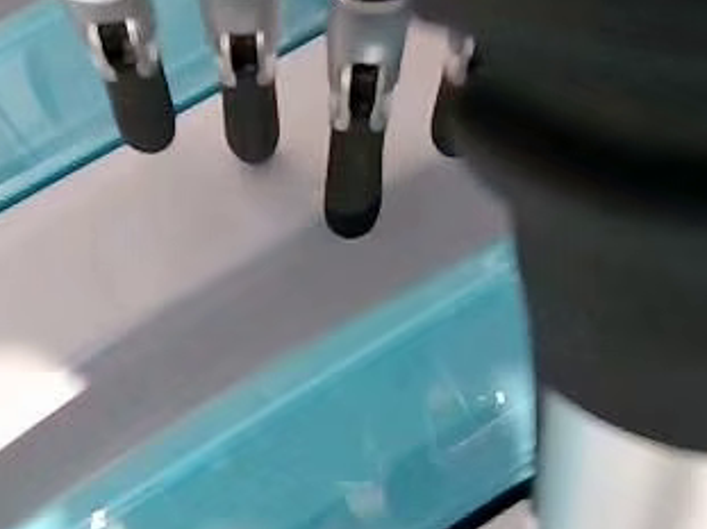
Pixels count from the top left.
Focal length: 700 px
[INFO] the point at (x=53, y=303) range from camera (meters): 0.171
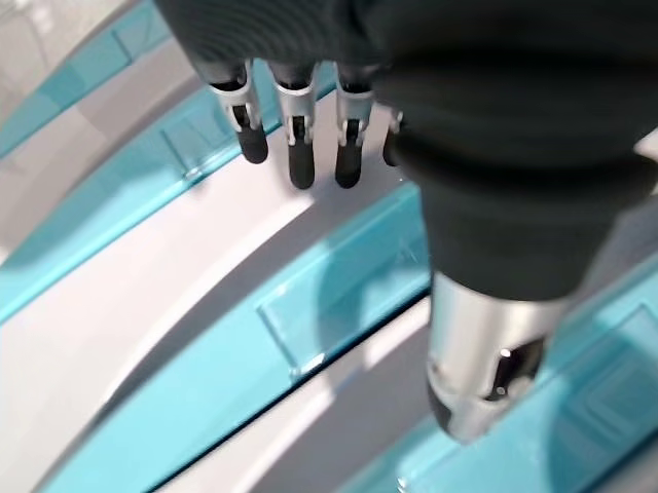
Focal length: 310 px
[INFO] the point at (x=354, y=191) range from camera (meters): 0.173
